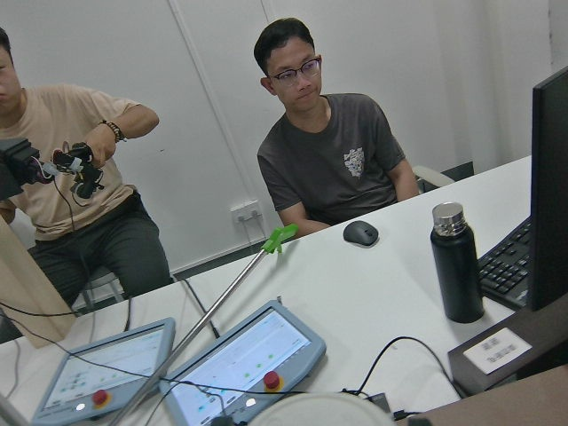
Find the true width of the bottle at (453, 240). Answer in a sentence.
I'd put it at 0.065 m.
